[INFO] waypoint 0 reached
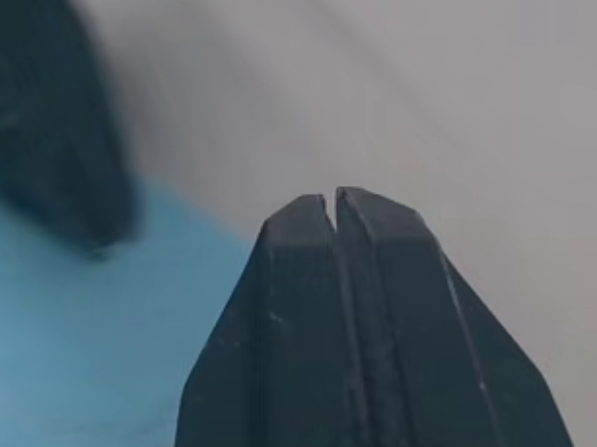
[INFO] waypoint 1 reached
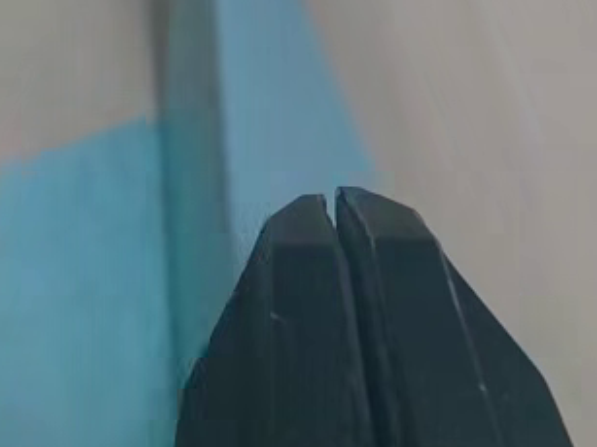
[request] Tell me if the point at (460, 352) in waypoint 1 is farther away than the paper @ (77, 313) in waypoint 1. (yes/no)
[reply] No.
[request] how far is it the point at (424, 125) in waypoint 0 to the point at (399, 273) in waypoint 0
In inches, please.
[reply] They're about 4.5 in apart.
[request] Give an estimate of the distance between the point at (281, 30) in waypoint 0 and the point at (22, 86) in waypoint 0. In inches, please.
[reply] Somewhere around 3.3 in.
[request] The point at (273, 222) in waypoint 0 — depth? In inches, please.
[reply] Looks like 3.2 in.
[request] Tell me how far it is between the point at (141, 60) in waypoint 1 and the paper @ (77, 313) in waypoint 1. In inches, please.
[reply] About 2.2 in.
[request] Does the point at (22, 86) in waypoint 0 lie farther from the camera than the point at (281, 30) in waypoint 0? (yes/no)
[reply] No.
